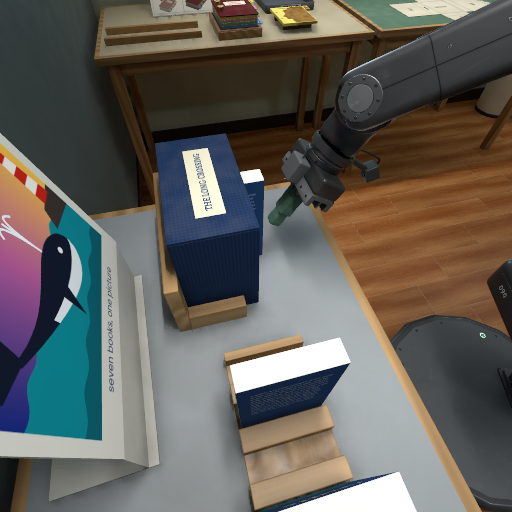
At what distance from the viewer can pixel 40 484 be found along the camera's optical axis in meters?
0.389

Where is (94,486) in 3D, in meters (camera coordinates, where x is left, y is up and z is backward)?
(0.197, -0.281, -0.387)

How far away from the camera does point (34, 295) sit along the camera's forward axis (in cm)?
29.0

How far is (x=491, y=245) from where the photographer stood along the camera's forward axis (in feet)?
5.368

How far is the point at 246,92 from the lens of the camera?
2084 mm

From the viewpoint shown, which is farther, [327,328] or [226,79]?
[226,79]

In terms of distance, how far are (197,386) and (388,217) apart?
62.54 inches

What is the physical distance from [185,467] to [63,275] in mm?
279

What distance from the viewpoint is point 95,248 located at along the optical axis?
428 mm

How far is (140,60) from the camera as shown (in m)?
1.210

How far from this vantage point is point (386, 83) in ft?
1.064

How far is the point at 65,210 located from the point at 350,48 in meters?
1.501

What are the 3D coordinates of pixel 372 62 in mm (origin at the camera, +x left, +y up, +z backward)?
(-120, 199, -325)

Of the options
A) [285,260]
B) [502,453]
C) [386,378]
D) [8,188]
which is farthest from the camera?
[502,453]

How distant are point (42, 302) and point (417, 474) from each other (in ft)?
1.550

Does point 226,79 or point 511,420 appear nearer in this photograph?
point 511,420

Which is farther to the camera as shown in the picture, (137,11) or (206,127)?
(206,127)

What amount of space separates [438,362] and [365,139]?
890mm

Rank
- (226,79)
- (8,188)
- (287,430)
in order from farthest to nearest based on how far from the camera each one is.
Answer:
(226,79) > (287,430) > (8,188)

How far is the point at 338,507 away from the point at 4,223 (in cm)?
36.5

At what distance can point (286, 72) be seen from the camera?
2049mm

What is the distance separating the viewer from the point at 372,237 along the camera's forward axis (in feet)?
5.475

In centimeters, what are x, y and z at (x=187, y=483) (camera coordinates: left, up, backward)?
(8.4, -28.0, -39.0)
